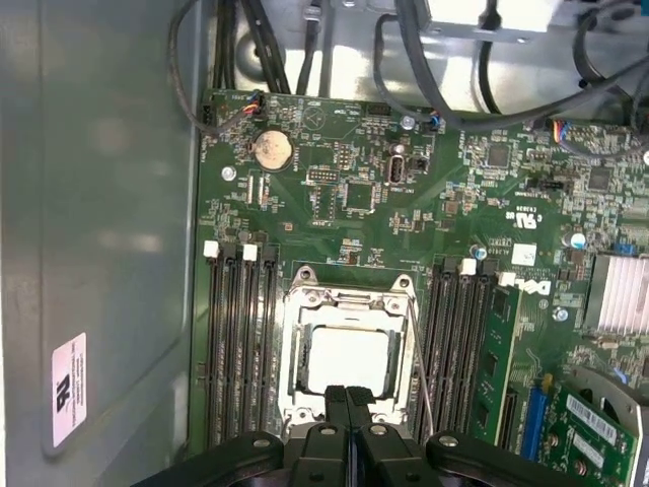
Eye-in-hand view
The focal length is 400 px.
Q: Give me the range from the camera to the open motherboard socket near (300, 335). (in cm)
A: 23.2 centimeters
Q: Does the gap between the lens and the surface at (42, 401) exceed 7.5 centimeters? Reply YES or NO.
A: YES
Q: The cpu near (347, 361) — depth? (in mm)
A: 229 millimeters
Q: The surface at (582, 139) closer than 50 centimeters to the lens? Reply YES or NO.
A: YES
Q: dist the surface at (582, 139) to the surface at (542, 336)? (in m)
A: 0.115 meters
